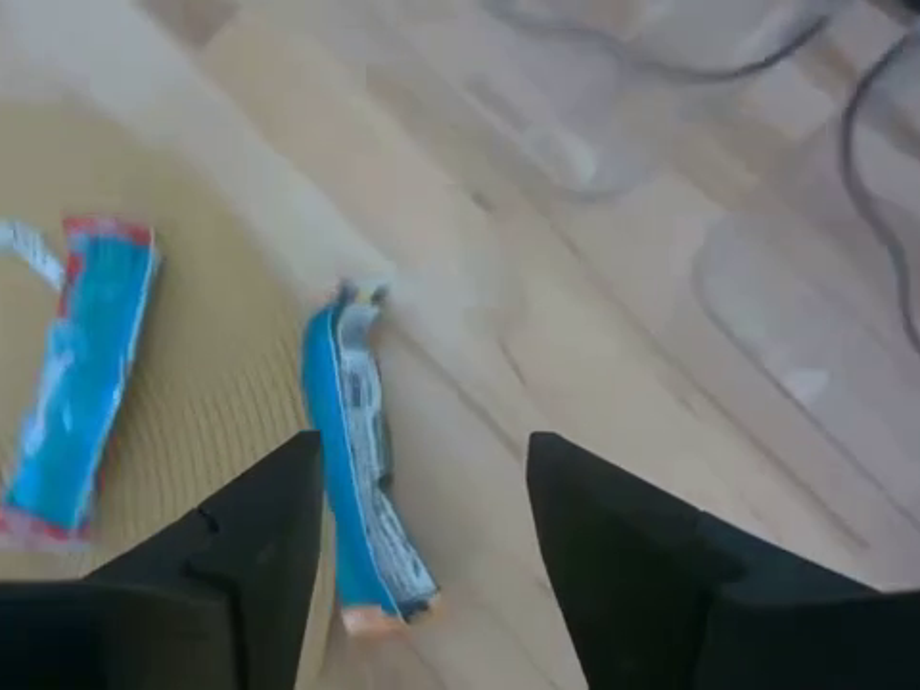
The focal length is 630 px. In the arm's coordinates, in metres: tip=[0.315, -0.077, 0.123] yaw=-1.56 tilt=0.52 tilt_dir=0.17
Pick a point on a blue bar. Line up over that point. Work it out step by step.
Blue bar: at (363, 459)
Going straight down, the gripper lands at: (429, 448)
Gap right in the picture ≈ -0.023 m
Gap up in the picture ≈ -0.004 m
Picture right, in the arm's axes = (cos(yaw), sin(yaw)) = (cos(-1.56), sin(-1.56)) = (0.011, -1.000)
Picture up, in the arm's axes = (-sin(yaw), cos(yaw)) = (1.000, 0.011)
Move = gap right * picture right + gap up * picture up = -0.023 * (0.011, -1.000) + (-0.004) * (1.000, 0.011) = (-0.004, 0.023) m
Target = tip + move = (0.315, -0.077) + (-0.004, 0.023) = (0.311, -0.054) m
Length of the move = sqrt((-0.004)^2 + 0.023^2) = 0.023 m
Lined up before the move (within 0.02 m)? 0.023 >= 0.02, so no
